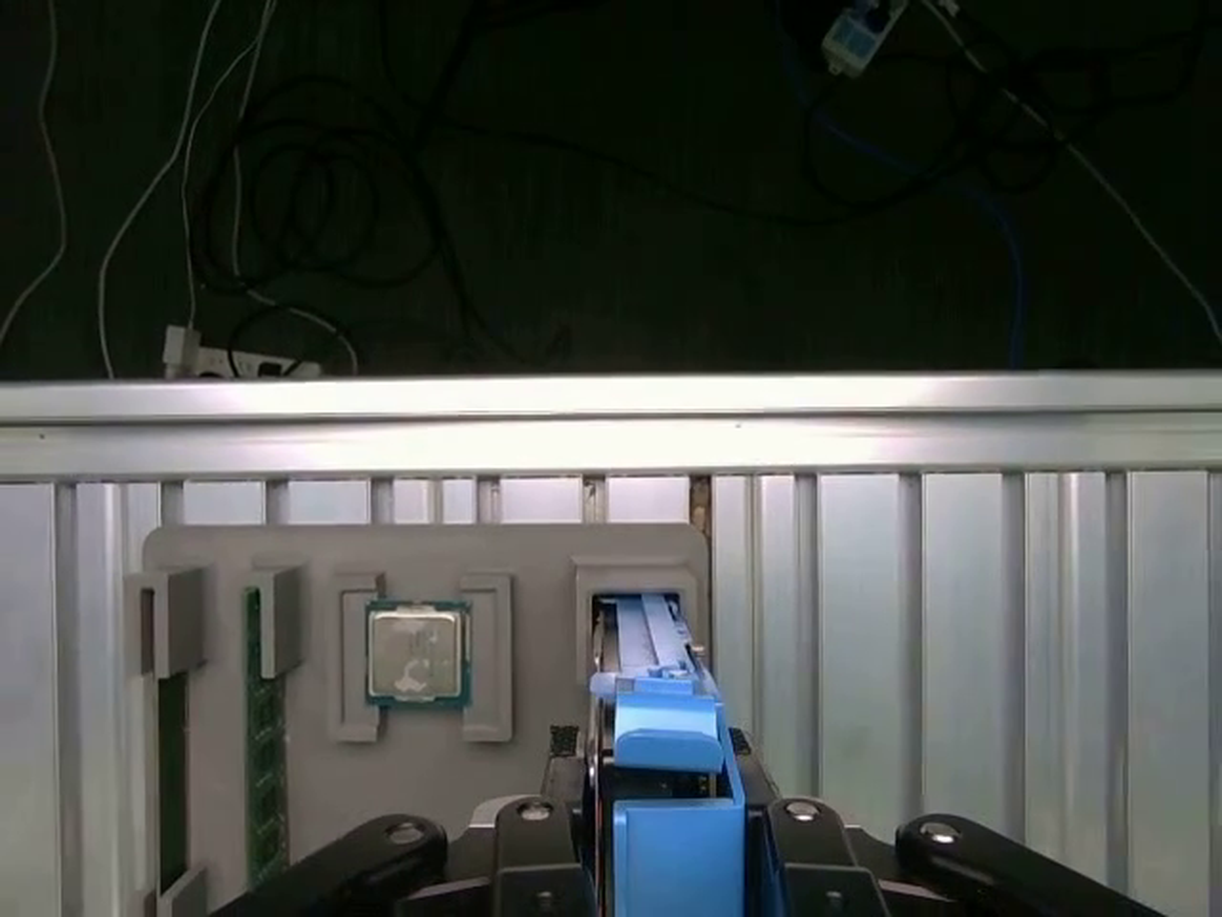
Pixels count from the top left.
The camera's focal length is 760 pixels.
> If the arm drove the camera straight at either of the processor chip at <417, 656> or the disk at the same speed, which would leave more time to stop before impact?
(A) the disk (B) the processor chip
B
> Looking from the camera, should the label 'the processor chip at <417, 656> is on the right of the disk' be rejected?
(A) yes (B) no
A
> Suppose a gust pushed the processor chip at <417, 656> leftward in the camera's view. Would that bring it nearer to the disk side to side?
(A) no (B) yes
A
